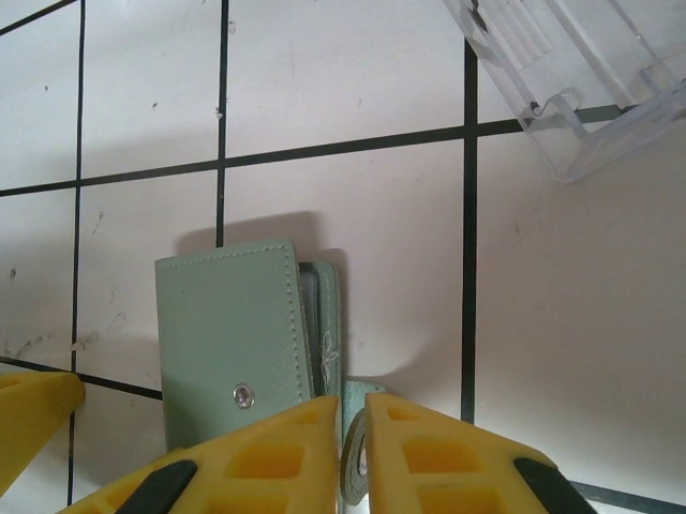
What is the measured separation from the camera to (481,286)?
0.125m

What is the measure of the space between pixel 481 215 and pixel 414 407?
67 mm

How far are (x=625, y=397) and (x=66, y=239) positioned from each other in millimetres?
252

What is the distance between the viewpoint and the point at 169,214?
18.7 centimetres

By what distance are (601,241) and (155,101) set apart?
7.38 inches

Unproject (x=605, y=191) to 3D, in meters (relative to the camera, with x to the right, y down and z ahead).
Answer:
(0.069, -0.019, 0.111)

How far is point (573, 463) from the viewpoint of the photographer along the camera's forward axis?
113 millimetres

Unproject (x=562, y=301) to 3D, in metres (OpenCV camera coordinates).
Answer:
(0.060, 0.011, 0.115)

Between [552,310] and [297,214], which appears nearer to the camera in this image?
[552,310]

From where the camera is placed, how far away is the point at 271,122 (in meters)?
0.162

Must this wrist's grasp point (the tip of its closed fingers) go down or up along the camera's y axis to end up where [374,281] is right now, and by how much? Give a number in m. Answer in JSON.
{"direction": "up", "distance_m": 0.028}

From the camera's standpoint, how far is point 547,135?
117 millimetres

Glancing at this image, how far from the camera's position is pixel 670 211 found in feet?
0.342

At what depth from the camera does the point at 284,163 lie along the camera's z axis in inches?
6.25

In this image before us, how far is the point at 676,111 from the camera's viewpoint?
0.312 ft

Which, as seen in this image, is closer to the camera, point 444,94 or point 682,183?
point 682,183

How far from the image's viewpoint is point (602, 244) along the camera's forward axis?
0.111 meters

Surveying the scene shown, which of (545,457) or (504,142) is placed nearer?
(545,457)

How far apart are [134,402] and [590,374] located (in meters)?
0.186

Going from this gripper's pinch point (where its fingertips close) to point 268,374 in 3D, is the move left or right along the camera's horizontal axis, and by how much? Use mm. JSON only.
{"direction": "left", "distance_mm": 27}

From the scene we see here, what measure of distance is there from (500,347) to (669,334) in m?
0.040

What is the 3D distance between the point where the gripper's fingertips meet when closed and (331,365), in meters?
0.049

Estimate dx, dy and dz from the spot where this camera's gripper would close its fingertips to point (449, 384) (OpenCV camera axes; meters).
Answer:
(0.031, 0.003, 0.036)

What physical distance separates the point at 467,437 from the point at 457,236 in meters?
0.071

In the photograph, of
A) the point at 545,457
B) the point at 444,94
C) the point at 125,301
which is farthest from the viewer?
the point at 125,301

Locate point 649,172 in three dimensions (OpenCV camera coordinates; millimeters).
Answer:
(78, -23, 106)

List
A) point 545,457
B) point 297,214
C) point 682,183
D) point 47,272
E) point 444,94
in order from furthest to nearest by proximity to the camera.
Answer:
1. point 47,272
2. point 297,214
3. point 444,94
4. point 682,183
5. point 545,457
